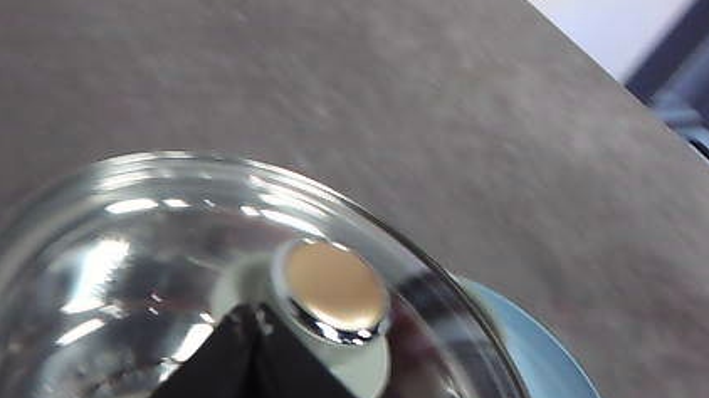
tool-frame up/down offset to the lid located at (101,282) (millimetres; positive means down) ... +98
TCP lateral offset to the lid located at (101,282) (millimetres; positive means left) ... +69
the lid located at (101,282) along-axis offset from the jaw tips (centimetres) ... 20
